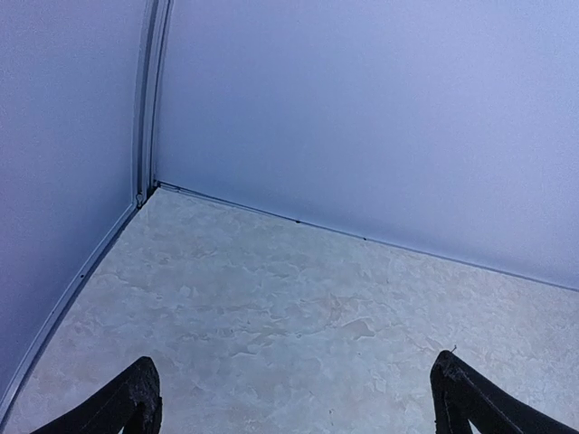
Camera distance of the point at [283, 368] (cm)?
Its depth is about 30.5 centimeters.
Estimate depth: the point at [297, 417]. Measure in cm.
Around 26.2 centimeters.
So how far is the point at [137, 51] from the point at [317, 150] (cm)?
They're about 31.2 centimeters apart.
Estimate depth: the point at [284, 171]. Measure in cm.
It's 51.0 centimeters away.
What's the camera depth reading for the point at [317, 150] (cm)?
Around 48.6 centimeters.
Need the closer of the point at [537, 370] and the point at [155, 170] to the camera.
The point at [537, 370] is the nearer one.
